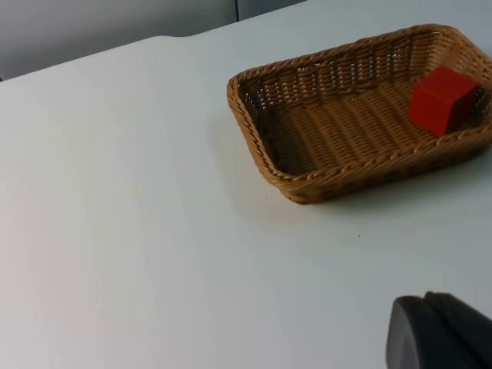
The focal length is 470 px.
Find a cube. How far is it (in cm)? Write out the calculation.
Pixel: (444, 95)
Edges: (428, 130), (456, 72)
Size in pixels = sqrt((456 - 428)^2 + (130 - 72)^2) = 64 px
True size: about 7.3 cm
Depth = focal length * true size / size in pixels = 470 * 7.3 / 64 = 53.6 cm
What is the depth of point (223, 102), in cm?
63.7
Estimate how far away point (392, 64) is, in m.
0.607
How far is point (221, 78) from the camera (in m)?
0.673
